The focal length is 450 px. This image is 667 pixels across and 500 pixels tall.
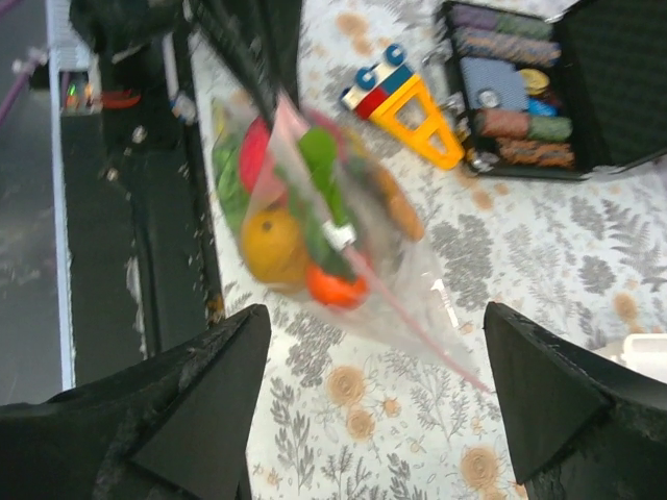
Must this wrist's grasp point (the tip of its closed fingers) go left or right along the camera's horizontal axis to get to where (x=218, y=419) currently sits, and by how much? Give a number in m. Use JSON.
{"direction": "left", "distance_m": 0.040}

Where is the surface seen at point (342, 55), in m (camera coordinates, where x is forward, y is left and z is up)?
(0.635, -0.014, 0.272)

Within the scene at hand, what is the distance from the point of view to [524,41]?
0.668 meters

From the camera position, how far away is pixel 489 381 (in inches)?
20.04

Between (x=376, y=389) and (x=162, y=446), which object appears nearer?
(x=162, y=446)

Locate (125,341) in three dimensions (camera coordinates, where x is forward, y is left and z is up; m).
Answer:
(0.447, 0.196, -0.087)

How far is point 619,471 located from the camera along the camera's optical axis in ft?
0.199

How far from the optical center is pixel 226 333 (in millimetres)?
113

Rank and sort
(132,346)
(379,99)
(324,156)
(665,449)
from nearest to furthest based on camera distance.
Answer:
(665,449)
(324,156)
(132,346)
(379,99)

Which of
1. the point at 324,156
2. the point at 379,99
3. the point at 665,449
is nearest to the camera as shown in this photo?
the point at 665,449

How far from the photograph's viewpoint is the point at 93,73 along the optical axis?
1.785ft

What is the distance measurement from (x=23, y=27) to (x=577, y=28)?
30.03 inches

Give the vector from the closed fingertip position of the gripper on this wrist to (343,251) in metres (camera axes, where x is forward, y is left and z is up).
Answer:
(0.084, 0.009, 0.019)

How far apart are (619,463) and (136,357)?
0.451 metres

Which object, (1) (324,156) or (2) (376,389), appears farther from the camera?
(2) (376,389)

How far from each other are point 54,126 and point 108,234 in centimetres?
13.9

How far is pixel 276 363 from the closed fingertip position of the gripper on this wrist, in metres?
0.343

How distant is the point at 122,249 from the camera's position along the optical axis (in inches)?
18.79

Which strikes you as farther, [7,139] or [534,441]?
[7,139]

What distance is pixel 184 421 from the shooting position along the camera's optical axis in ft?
0.287

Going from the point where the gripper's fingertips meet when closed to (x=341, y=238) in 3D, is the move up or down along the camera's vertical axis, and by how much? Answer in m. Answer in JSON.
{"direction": "up", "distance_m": 0.026}

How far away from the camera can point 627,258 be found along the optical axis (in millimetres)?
618

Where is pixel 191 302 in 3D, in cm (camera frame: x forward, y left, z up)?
(47.4, 14.3, -5.4)

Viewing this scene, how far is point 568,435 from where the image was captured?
0.258ft

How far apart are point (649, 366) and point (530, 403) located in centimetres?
60.6

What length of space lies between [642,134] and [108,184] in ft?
2.242

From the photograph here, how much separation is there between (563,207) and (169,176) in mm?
525
